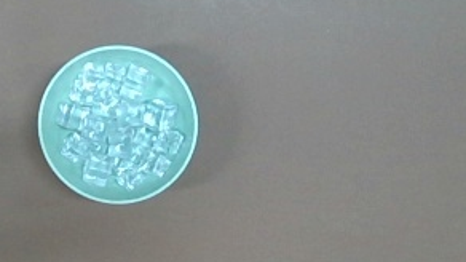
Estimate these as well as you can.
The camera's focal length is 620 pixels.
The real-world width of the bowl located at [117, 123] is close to 13.8 centimeters.
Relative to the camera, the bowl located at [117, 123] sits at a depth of 54.9 centimeters.
